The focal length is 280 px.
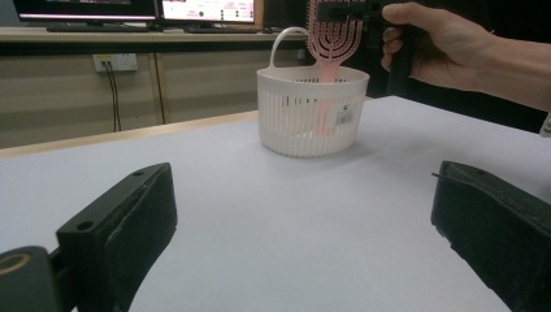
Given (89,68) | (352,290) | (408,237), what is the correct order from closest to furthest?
(352,290), (408,237), (89,68)

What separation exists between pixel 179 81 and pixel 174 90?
55 millimetres

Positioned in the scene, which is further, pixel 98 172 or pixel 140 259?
pixel 98 172

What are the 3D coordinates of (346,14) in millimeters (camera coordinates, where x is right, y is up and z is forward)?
(80, 161, 321)

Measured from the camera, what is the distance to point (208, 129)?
0.446 m

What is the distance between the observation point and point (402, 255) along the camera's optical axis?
0.745ft

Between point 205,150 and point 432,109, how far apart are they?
487 mm

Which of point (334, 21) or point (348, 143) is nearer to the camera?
point (334, 21)

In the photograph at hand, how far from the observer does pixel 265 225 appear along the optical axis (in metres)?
0.252

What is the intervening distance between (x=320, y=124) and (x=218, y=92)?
1340mm

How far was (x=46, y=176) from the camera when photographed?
309 mm

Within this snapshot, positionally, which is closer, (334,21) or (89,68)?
(334,21)

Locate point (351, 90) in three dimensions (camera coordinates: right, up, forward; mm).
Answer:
(93, 81, 347)

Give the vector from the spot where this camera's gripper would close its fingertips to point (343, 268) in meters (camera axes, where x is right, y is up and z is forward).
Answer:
(0.041, -0.077, 0.099)

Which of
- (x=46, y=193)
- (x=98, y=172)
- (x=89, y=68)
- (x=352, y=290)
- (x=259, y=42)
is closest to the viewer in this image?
(x=352, y=290)

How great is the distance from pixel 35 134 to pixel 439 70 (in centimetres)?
149.8

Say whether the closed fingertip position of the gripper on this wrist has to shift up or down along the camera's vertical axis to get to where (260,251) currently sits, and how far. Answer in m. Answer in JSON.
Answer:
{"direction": "down", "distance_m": 0.068}

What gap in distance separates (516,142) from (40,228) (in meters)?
0.639

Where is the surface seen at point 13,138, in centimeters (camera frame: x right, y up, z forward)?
(-109.2, 7.4, 116.4)

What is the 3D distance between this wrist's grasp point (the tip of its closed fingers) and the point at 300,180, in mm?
212

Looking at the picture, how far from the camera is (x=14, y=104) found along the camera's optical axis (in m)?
1.123

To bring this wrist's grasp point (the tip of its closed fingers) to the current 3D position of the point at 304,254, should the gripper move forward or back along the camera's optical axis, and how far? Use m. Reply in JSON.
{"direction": "forward", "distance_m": 0.110}

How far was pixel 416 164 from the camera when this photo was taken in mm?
373

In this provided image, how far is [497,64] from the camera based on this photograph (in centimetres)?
28.2

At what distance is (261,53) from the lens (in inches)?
64.33

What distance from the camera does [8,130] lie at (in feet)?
3.759

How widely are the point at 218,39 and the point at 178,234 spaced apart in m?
1.346
